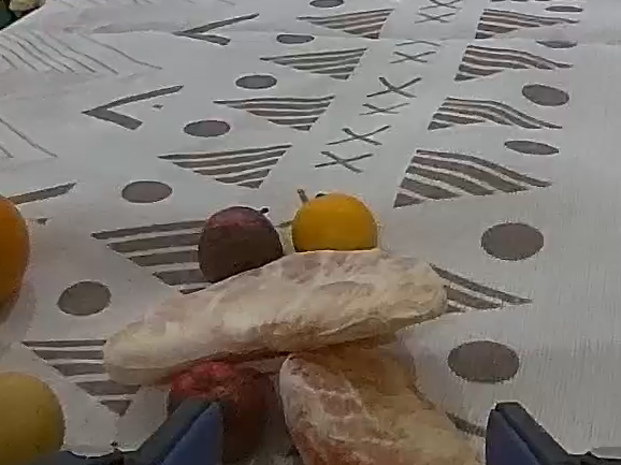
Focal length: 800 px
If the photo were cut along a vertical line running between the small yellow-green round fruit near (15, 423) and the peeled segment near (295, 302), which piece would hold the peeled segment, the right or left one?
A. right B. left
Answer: A.
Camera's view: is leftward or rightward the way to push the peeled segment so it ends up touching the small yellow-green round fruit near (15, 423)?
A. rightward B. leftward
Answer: B.
